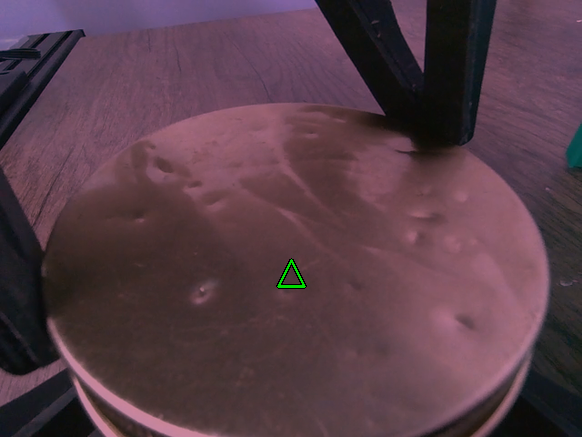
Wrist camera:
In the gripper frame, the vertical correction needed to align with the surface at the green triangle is 4.2cm up.
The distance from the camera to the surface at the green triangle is 5.3cm.
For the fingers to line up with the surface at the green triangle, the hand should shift 0.1cm to the left.
